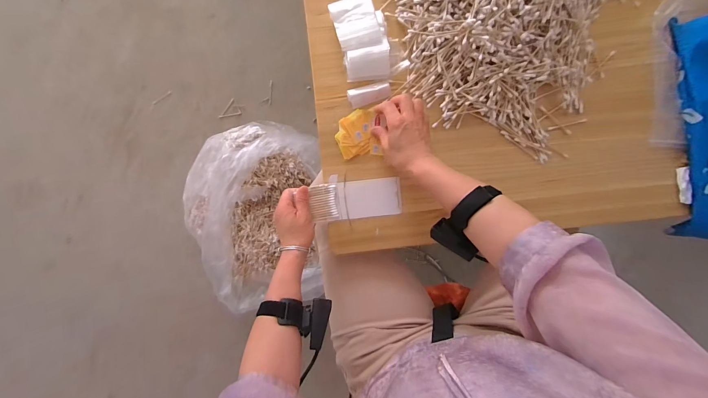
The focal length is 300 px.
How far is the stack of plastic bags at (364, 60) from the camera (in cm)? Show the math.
Edge pixels: (344, 59), (389, 59)
Physical size ~ 7.2 cm
Apparent size = 389 - 344 = 45 px
Distance = focal length * physical size / apparent size = 300 * 7.2 / 45 = 48.0 cm
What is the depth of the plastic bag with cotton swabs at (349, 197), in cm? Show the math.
Edge pixels: (309, 204), (400, 195)
Physical size ~ 15.0 cm
Apparent size = sqrt((400 - 309)**2 + (204 - 195)**2) = 91 px
Distance = focal length * physical size / apparent size = 300 * 15.0 / 91 = 49.5 cm
